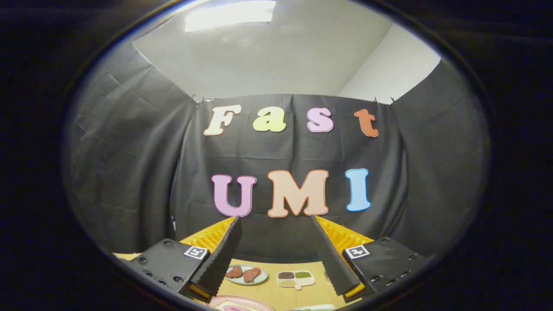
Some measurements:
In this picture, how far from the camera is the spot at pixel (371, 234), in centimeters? 61.2
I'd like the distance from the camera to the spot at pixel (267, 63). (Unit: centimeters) 134.5
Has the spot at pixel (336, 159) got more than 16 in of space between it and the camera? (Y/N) Y
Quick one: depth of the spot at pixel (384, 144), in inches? 29.9
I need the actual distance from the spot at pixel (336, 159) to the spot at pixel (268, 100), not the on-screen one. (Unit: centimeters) 68.4
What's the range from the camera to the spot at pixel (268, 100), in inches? 38.1
